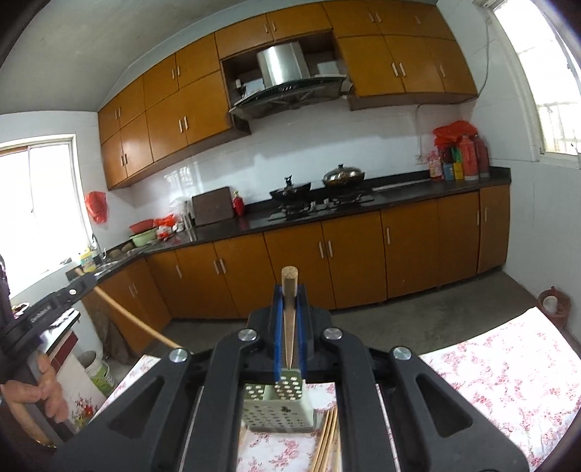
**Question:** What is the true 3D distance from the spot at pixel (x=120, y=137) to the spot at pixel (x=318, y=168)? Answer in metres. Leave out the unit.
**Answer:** 1.94

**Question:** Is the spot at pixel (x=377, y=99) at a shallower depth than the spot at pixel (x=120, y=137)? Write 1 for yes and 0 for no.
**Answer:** 1

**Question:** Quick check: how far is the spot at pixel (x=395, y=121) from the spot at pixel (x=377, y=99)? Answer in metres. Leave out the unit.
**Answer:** 0.35

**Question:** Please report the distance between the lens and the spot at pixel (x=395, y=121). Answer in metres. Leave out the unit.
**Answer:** 1.57

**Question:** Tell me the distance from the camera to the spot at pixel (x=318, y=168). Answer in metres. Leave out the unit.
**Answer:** 1.79

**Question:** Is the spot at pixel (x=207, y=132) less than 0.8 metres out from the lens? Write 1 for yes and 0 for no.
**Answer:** 0

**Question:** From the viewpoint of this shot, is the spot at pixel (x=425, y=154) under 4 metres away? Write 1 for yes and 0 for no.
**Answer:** 1

